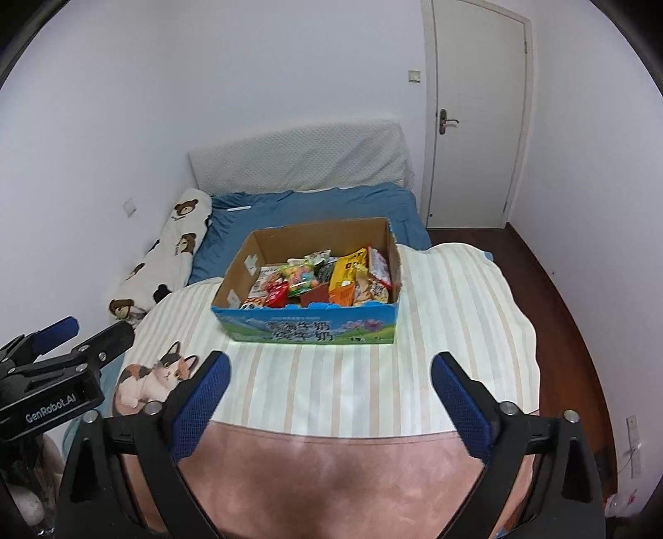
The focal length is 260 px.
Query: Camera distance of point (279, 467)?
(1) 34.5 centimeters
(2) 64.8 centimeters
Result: (1) 34.5 centimeters
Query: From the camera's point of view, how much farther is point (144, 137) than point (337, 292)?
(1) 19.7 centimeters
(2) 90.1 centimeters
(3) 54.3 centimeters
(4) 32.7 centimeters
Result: (3) 54.3 centimeters
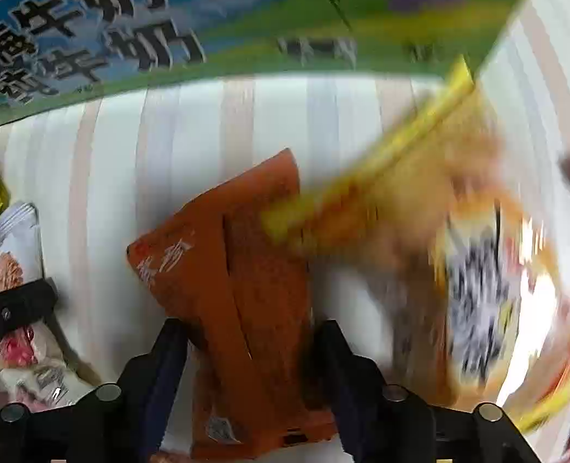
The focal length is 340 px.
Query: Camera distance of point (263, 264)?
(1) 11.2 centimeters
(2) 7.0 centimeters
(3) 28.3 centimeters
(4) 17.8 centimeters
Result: (1) 11.2 centimeters
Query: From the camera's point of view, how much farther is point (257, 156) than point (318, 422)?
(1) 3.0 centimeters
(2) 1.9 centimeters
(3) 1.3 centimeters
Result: (1) 3.0 centimeters
